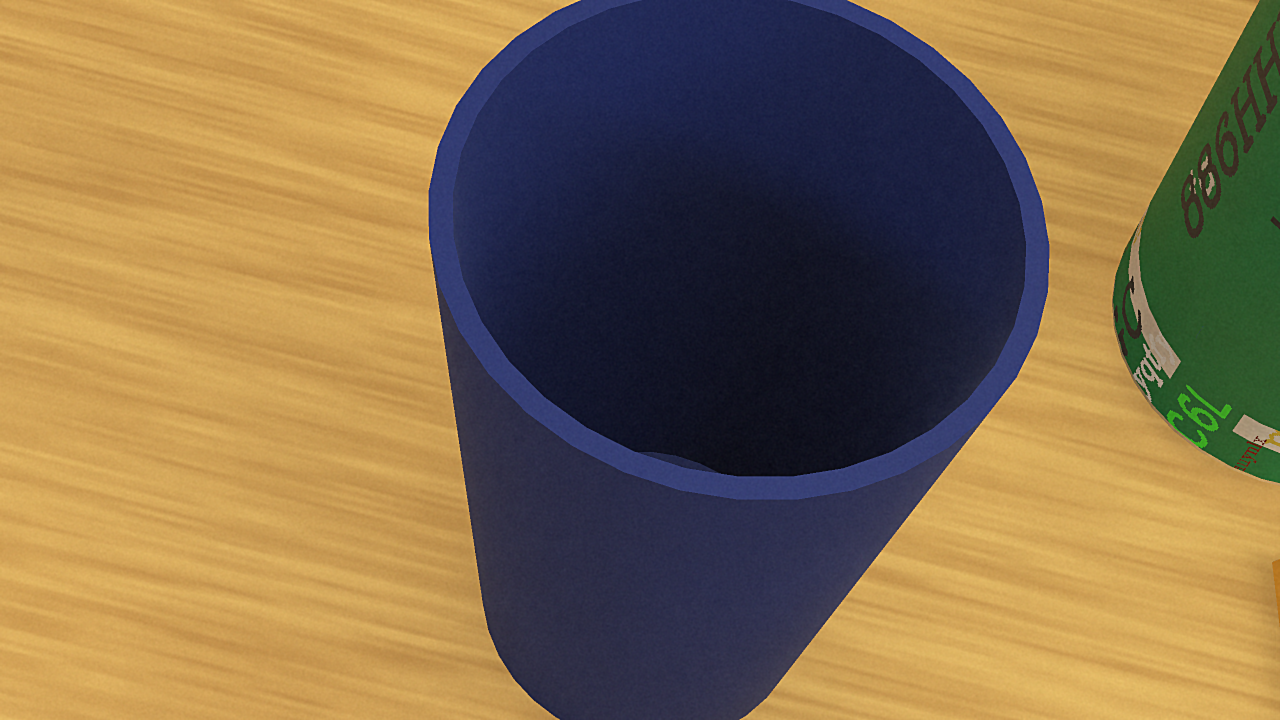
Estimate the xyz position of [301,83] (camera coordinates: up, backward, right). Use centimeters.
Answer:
(5.2, -41.9, -6.4)

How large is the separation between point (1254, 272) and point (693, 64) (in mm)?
107

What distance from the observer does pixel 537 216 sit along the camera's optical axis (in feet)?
1.036

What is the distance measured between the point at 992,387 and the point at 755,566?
0.124 ft

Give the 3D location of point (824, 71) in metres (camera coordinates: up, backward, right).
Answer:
(0.039, -0.303, 0.025)

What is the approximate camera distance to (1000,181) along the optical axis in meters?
0.287

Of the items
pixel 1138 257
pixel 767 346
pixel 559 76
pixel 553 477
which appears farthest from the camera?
pixel 1138 257

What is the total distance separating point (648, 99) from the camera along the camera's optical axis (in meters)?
0.310

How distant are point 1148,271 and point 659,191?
10.6 centimetres

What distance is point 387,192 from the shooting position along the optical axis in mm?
409

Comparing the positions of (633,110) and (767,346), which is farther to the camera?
(767,346)

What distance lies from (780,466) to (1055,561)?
54mm

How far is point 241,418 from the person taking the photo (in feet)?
1.256

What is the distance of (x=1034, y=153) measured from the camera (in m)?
0.429

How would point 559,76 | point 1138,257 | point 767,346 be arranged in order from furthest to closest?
point 1138,257 → point 767,346 → point 559,76

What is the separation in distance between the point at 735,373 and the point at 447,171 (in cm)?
9.7

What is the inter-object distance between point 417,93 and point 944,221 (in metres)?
0.148

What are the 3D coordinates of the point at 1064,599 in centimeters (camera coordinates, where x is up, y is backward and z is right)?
(-4.1, -38.2, 7.3)

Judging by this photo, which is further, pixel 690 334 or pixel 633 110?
pixel 690 334

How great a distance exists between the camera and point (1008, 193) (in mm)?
286

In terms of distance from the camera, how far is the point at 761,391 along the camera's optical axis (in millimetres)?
360

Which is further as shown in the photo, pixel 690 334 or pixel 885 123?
pixel 690 334

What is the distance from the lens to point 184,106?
414 millimetres
